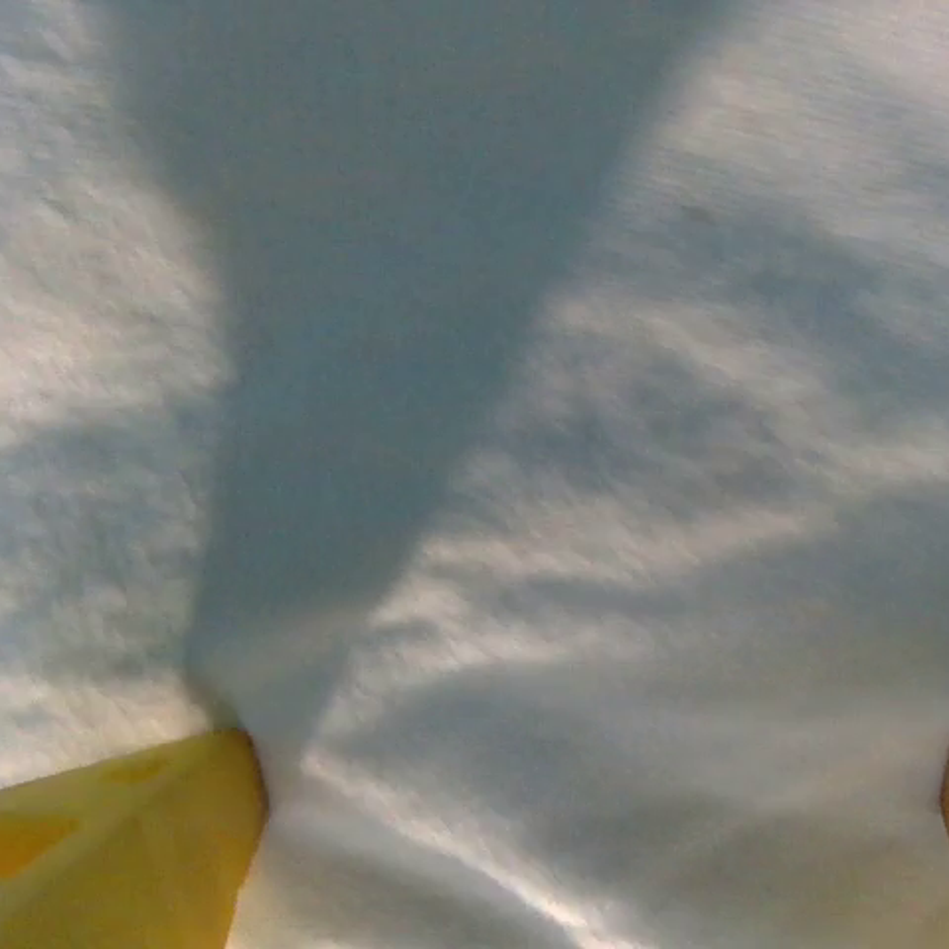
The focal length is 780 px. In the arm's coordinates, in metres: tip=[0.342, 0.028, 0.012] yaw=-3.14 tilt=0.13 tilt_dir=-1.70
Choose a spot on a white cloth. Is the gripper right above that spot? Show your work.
White cloth: pixel (692, 396)
Where the gripper would land: (599, 766)
Error right in the picture ≈ 0.009 m
Error up in the picture ≈ 0.046 m
Picture right, in the arm's axes = (cos(yaw), sin(yaw)) = (cos(-3.14), sin(-3.14)) = (-1.000, -0.002)
Picture up, in the arm's axes = (-sin(yaw), cos(yaw)) = (0.002, -1.000)
Move = error right * picture right + error up * picture up = 0.009 * (-1.000, -0.002) + 0.046 * (0.002, -1.000) = (-0.009, -0.046) m
Goal = tip + move = (0.342, 0.028) + (-0.009, -0.046) = (0.333, -0.018) m
Distance to move = sqrt((-0.009)^2 + (-0.046)^2) = 0.047 m
Lined up (within 0.02 m)? 0.047 >= 0.02, so no
